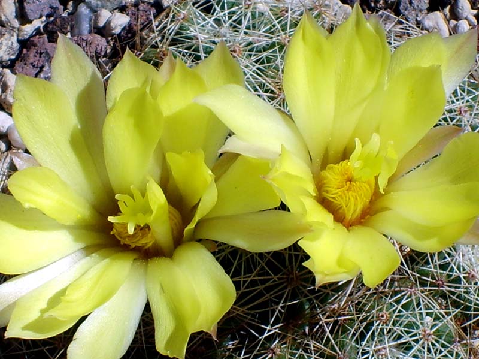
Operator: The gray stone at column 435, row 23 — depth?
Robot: 15 cm.
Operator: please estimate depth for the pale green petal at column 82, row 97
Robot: 9 cm.
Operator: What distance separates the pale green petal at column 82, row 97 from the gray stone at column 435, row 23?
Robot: 7 cm.
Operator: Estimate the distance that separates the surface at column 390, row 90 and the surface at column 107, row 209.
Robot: 3 cm.
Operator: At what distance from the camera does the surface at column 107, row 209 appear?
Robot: 10 cm.
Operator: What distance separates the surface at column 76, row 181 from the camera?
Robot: 9 cm.
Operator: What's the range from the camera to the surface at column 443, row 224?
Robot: 8 cm.
